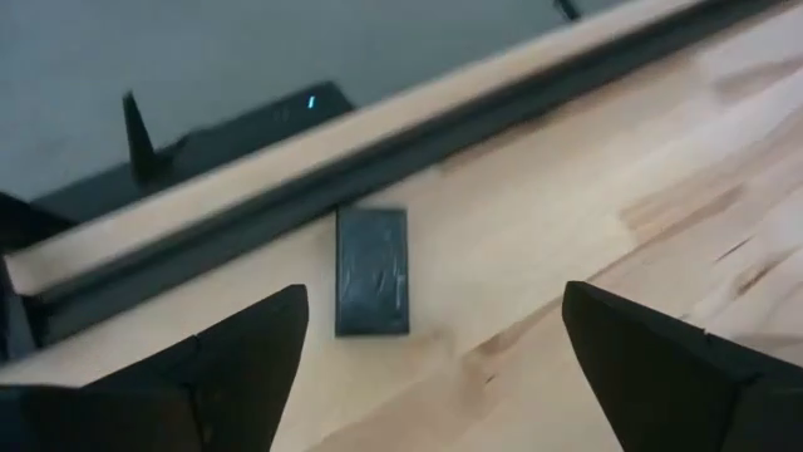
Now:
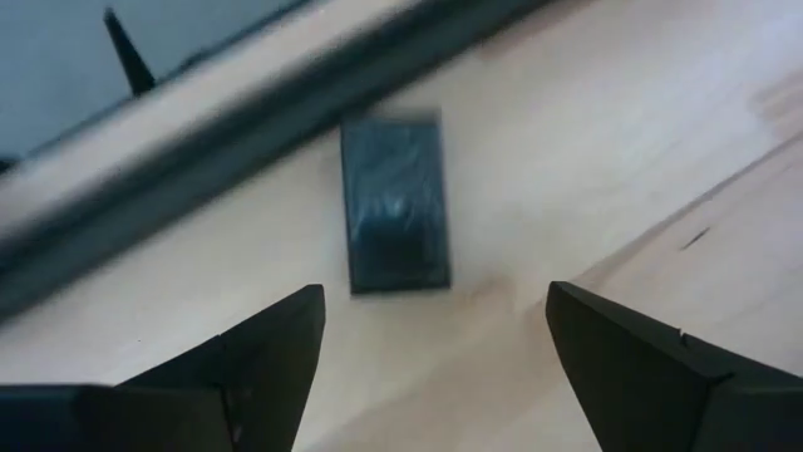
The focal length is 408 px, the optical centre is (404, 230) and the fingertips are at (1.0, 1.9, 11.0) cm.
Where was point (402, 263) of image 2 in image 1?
[375, 312]
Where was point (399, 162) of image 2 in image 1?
[377, 240]
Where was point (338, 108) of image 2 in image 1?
[335, 198]
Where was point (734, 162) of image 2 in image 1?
[607, 257]
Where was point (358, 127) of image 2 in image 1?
[348, 212]
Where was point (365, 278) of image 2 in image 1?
[346, 323]
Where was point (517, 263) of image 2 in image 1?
[458, 318]
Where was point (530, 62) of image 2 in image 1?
[473, 177]
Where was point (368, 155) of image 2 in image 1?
[354, 233]
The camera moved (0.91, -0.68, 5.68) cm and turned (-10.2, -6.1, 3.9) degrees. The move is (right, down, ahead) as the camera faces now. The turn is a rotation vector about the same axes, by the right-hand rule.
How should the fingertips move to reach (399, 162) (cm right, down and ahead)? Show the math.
Same point in image 1: (377, 240)
Lens distortion: small
With the camera's turn undone = (377, 240) rotated by (10.2, 6.1, -3.9) degrees = (419, 167)
Parallax in x = 419 − 399 = 20 px
Pixels from centre = 419 − 404 = 15 px
Depth = (focal length × move right − pixels from centre × move ahead) / parallax = (408 × 0.91 − 15 × 5.68) / 20 = (371.28 − 85.2) / 20 = 286.08 / 20 = 14.3 cm
Right of the camera = (x − centre x) × depth / focal length = (399 − 404) × 14.3 / 408 = -0.2 cm
Down from the camera = (y − centre y) × depth / focal length = (162 − 230) × 14.3 / 408 = -2.4 cm
From the fingertips = (right, down, depth) − fingertips = (-0.2, -2.4, 14.3) − (1.0, 1.9, 11.0) = (-1.2, -4.3, 3.3) cm
Would closing now pinch that exact spot? no
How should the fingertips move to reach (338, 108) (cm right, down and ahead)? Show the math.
Same point in image 1: (335, 198)
Lens distortion: small
With the camera's turn undone = (335, 198) rotated by (10.2, 6.1, -3.9) degrees = (373, 127)
Parallax in x = 373 − 338 = 35 px
Pixels from centre = 373 − 404 = -31 px
Depth = (focal length × move right − pixels from centre × move ahead) / parallax = (408 × 0.91 − (-31) × 5.68) / 35 = (371.28 − (-176.08)) / 35 = 547.36 / 35 = 15.6 cm
Right of the camera = (x − centre x) × depth / focal length = (338 − 404) × 15.6 / 408 = -2.5 cm
Down from the camera = (y − centre y) × depth / focal length = (108 − 230) × 15.6 / 408 = -4.7 cm
From the fingertips = (right, down, depth) − fingertips = (-2.5, -4.7, 15.6) − (1.0, 1.9, 11.0) = (-3.5, -6.6, 4.6) cm
Would closing now pinch that exact spot? no
